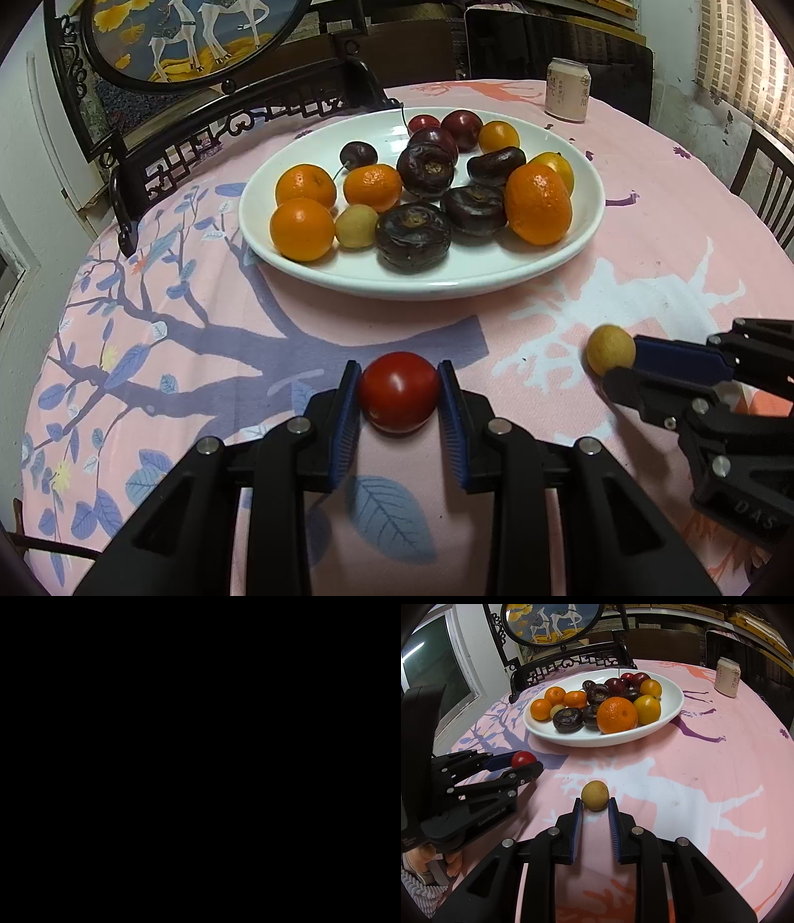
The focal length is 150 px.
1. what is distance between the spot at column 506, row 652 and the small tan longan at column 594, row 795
60.6 inches
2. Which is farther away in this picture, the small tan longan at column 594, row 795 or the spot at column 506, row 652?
the spot at column 506, row 652
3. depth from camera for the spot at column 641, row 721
6.6 inches
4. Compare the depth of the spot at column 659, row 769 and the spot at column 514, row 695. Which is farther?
the spot at column 514, row 695
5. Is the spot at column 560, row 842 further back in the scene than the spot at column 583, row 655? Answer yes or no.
no
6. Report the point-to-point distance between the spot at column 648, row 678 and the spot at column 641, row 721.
4.7 inches
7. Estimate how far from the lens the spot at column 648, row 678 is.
8.7 inches
